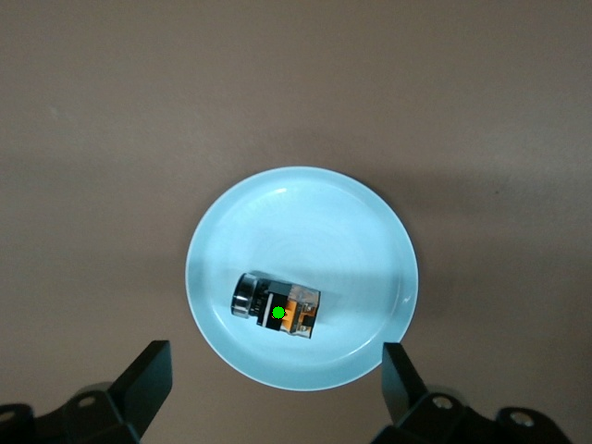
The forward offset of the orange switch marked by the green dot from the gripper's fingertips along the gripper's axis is 4.2 inches.
